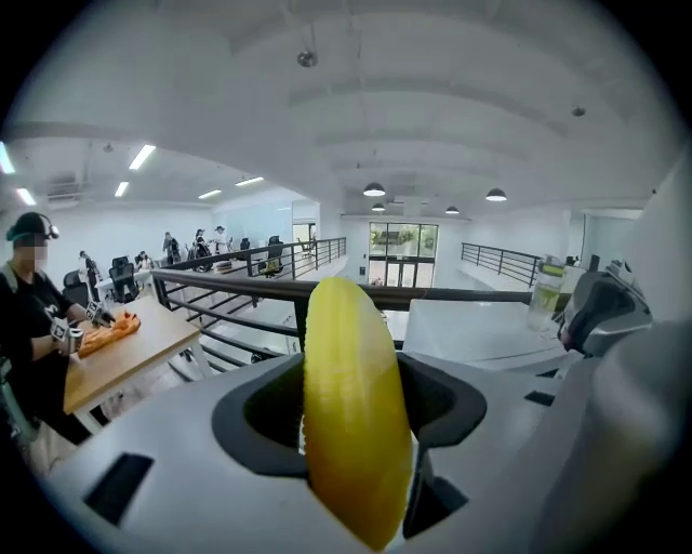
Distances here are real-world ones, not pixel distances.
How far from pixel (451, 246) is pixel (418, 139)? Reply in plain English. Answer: About 5.25m apart.
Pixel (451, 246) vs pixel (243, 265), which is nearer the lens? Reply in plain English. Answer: Pixel (243, 265), it seems.
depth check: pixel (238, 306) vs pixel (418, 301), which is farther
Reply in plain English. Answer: Pixel (238, 306) sits farther back.
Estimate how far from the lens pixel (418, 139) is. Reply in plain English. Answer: Approximately 2.89m.
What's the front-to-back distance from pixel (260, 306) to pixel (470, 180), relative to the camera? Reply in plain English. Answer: About 1.56m.
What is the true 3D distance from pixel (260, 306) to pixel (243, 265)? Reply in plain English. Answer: Approximately 0.74m.
